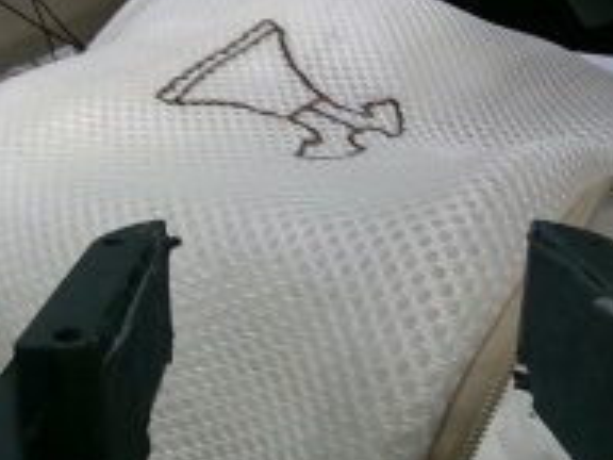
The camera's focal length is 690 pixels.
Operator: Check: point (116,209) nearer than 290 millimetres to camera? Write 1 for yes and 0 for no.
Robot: 1
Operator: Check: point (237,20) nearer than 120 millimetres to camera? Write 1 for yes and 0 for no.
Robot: 0
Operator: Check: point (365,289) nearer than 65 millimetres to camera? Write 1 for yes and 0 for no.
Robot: 0
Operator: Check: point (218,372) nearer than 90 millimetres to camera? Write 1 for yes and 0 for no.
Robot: 0
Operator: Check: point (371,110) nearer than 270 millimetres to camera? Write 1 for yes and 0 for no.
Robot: 1
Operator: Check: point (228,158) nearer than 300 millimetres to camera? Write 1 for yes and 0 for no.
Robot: 1
